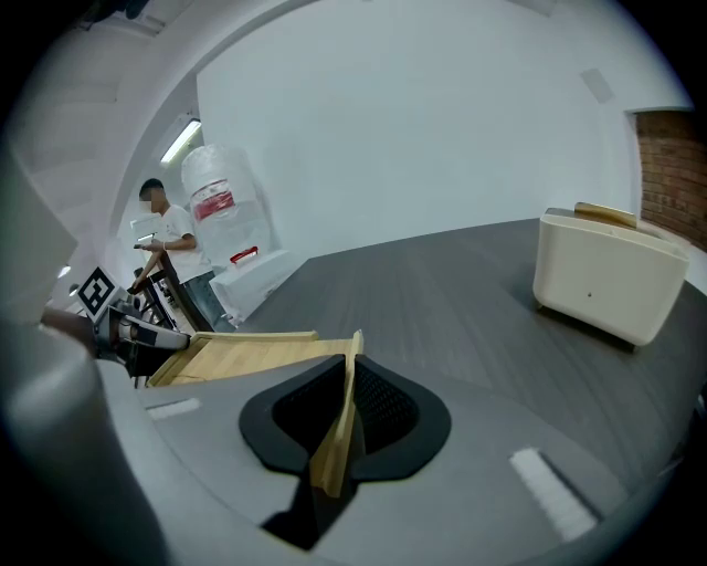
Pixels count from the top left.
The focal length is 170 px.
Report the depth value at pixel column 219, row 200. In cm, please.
42.5 centimetres

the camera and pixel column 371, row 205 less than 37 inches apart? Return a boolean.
true

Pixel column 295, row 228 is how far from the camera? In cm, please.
70.0 centimetres

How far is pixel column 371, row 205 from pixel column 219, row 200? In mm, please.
537 millimetres

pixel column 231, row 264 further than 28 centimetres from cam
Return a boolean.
true

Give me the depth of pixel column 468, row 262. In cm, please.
34.6 centimetres

